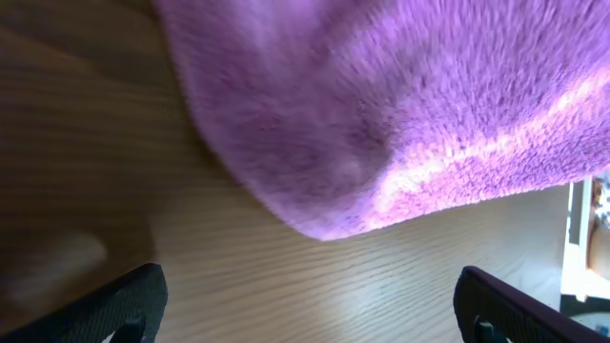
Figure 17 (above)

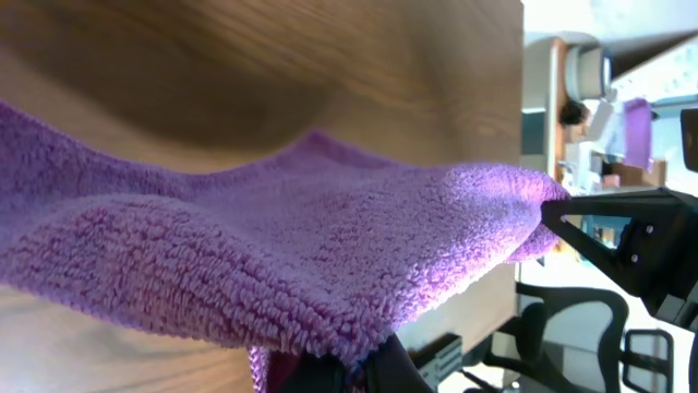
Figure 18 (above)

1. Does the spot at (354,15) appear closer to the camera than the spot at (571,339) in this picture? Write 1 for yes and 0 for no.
1
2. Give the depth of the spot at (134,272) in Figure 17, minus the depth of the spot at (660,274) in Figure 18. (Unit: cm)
-13 cm
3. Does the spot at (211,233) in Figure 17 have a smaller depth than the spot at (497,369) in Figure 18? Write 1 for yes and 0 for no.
1
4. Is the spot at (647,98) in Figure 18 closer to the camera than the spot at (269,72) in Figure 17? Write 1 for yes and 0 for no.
0
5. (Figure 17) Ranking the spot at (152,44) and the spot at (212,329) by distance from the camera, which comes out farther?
The spot at (212,329)
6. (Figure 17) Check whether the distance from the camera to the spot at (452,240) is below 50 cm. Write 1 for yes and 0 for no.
1
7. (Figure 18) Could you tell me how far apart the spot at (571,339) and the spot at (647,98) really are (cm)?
Approx. 118 cm
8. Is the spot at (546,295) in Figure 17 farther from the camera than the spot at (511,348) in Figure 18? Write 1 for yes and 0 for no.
0
